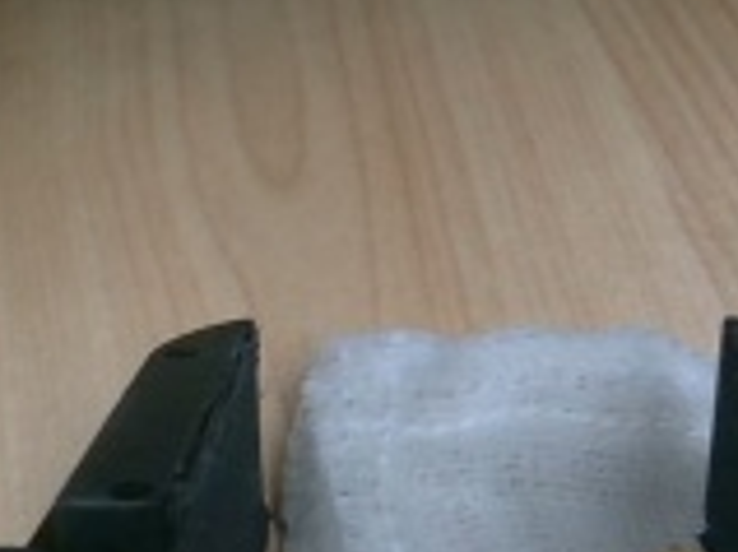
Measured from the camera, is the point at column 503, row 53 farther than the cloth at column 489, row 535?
yes

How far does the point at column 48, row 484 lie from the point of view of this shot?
about 11 cm

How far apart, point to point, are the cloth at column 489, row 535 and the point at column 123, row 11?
about 9 cm

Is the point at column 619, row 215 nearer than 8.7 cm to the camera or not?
no

